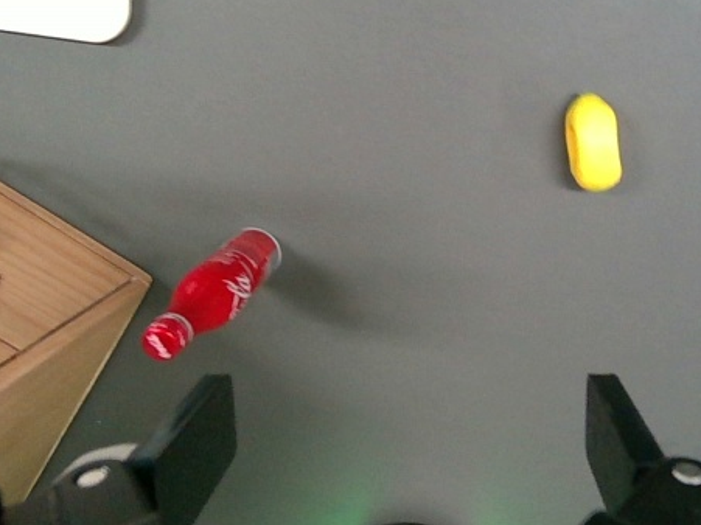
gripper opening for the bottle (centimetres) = 5.2
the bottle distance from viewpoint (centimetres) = 47.9
